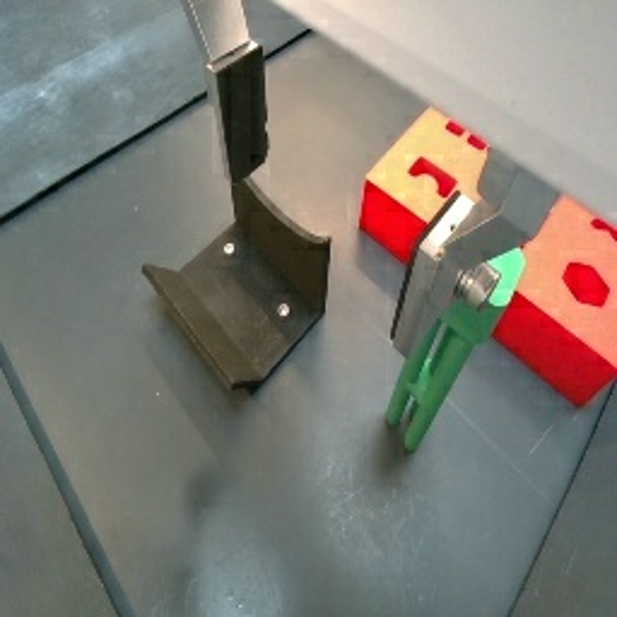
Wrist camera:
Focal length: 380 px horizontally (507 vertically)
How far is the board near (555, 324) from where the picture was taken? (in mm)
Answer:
Maybe 284 mm.
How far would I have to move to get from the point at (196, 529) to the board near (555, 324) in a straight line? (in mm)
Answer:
approx 289 mm
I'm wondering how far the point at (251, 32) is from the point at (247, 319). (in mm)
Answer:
Approximately 345 mm.
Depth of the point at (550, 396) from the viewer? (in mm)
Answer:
Somewhere near 310 mm.
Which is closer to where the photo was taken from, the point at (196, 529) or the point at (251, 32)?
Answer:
The point at (196, 529) is nearer the lens.
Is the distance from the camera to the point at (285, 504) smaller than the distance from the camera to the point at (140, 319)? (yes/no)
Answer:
yes
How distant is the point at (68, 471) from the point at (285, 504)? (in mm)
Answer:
~164 mm
